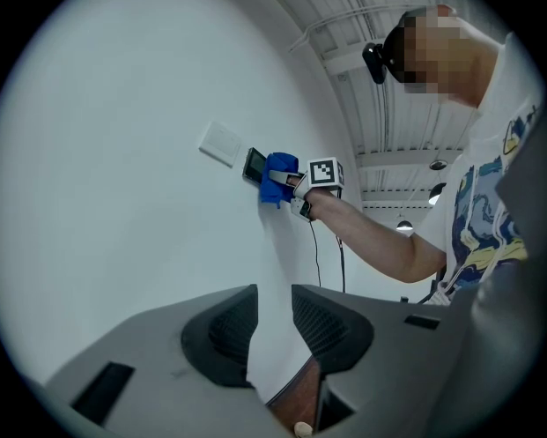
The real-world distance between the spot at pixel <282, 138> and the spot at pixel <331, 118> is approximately 1.13 m.
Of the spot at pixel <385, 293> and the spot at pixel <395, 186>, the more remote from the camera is the spot at pixel <395, 186>.
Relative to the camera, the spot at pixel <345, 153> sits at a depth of 1.53 m.
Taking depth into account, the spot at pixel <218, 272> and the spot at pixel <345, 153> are 1.92 m apart.
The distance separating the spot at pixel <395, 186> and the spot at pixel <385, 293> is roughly 3.27 m.
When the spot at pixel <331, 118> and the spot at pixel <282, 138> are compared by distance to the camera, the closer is the spot at pixel <282, 138>.
